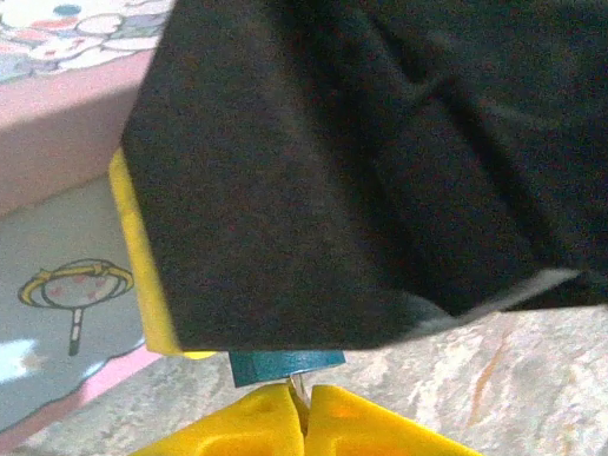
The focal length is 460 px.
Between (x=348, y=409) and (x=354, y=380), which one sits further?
(x=354, y=380)

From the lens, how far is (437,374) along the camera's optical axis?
0.523ft

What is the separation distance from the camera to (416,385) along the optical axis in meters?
0.155

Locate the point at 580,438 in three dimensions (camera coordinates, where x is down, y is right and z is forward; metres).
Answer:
(0.070, 0.092, 0.154)

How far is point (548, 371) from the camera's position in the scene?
16.7 cm

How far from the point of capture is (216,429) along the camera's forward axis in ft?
0.237

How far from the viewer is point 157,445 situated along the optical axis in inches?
2.66

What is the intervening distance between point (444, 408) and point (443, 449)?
9.4 cm

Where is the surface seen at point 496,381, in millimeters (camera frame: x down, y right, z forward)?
(54, 67, 161)

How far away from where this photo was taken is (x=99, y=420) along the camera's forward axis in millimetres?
133

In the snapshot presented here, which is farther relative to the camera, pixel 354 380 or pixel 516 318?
pixel 516 318

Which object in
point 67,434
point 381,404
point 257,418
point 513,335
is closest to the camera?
point 257,418

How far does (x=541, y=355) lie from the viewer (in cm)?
17.0

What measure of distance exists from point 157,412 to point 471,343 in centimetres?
11.1

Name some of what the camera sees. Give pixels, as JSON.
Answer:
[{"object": "padlock", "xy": [277, 367]}, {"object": "key", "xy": [297, 389]}]

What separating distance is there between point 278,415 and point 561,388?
0.432 ft

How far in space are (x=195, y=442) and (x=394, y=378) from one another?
0.101 m

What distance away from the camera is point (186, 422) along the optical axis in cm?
13.7
